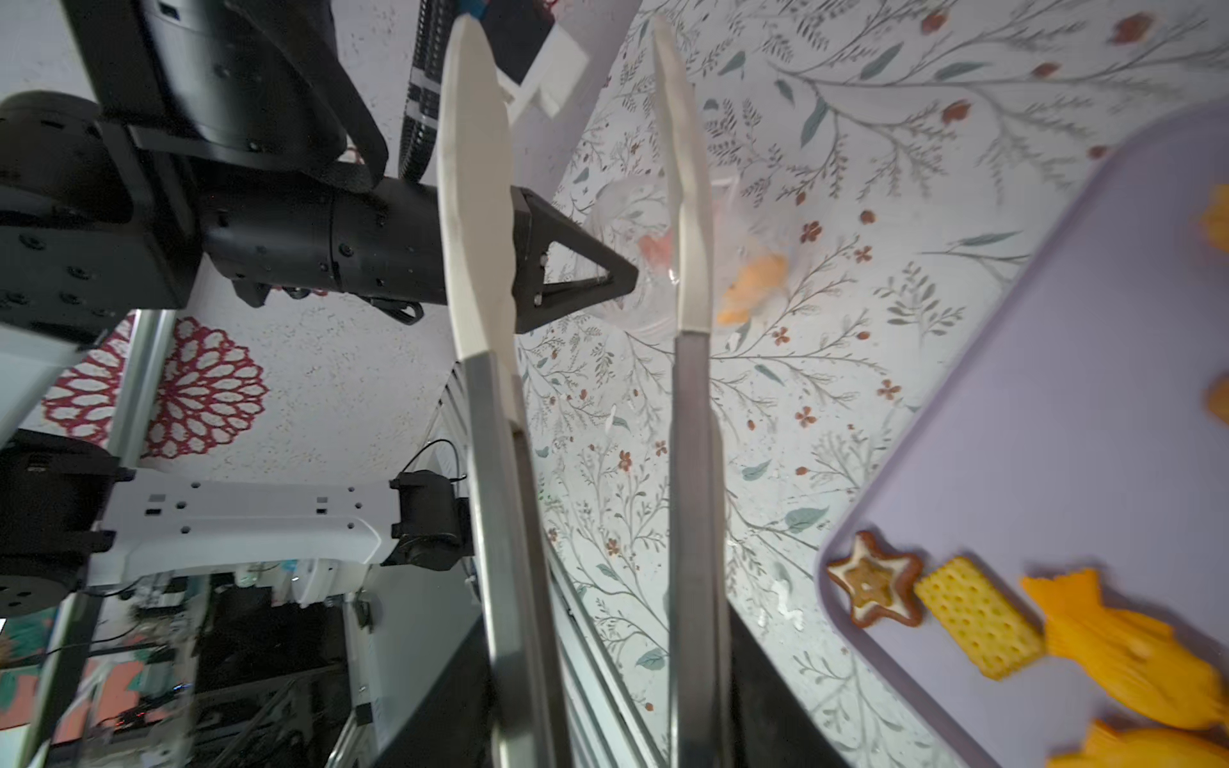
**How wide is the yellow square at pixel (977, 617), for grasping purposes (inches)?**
Something like 1.3 in.

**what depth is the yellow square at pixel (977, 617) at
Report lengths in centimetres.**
I'd estimate 22.0 cm.

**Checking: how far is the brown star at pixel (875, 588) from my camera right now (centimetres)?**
It's roughly 24.6 cm from the lens.

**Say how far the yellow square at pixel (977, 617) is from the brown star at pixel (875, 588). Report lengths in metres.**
0.045 m or so.

